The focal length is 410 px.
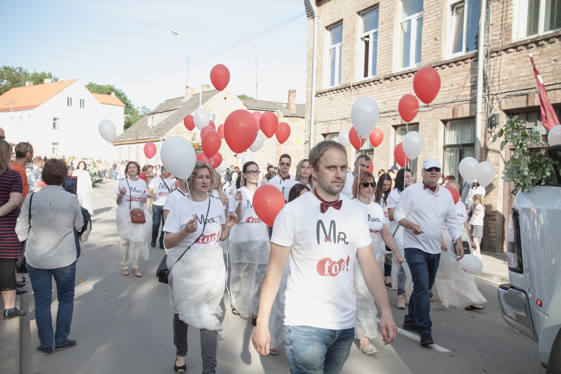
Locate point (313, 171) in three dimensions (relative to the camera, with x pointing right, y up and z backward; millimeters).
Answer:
(215, 97, -2604)

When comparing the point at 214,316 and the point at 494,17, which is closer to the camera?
the point at 214,316

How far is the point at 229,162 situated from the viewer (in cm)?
3594

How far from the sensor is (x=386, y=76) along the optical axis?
523 inches

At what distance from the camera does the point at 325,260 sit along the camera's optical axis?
8.05 feet

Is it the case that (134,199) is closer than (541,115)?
Yes

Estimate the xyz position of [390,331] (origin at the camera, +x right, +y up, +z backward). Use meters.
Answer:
(0.64, -0.84, -2.36)

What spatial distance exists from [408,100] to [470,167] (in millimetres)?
1678

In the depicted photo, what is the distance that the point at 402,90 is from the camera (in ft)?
42.1

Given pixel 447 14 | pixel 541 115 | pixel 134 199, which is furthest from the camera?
pixel 447 14

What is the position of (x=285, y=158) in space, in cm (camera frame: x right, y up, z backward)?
(10, 52, -738)

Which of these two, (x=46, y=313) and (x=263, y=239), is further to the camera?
(x=263, y=239)

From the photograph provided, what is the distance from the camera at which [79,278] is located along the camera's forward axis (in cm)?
717

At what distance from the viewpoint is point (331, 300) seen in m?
2.42

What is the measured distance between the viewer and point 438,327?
535 cm

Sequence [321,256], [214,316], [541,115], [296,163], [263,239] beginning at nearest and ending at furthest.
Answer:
[321,256] < [214,316] < [263,239] < [541,115] < [296,163]

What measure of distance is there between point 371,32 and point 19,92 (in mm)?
63512

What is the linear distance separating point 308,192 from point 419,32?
11.8 m

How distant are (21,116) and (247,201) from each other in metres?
59.5

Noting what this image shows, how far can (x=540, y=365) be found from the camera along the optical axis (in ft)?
14.3

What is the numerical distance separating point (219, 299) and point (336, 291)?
1631mm

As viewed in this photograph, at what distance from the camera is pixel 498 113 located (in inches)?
396

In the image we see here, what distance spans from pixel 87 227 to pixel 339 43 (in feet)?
44.3
